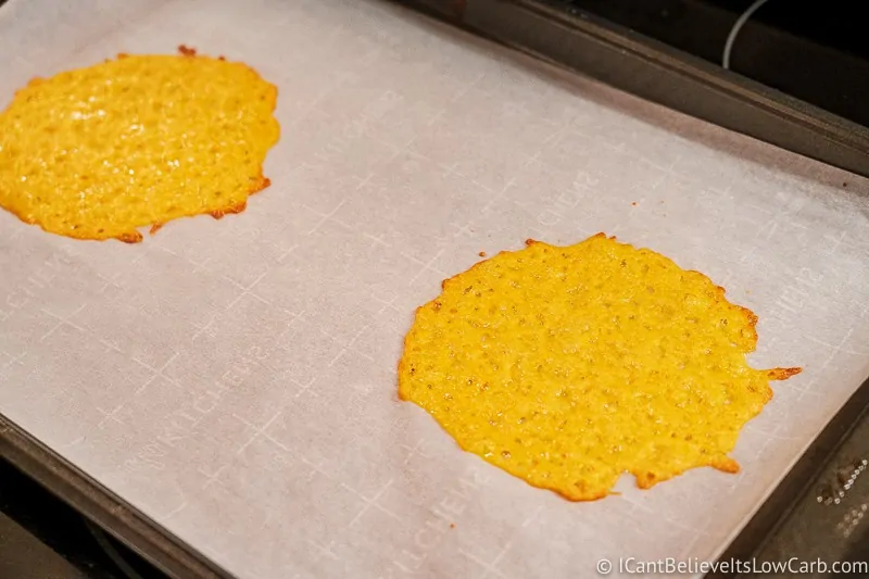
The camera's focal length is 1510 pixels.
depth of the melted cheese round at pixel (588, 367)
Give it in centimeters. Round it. Around 58 cm.
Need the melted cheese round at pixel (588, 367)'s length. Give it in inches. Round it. Maybe 6 in.
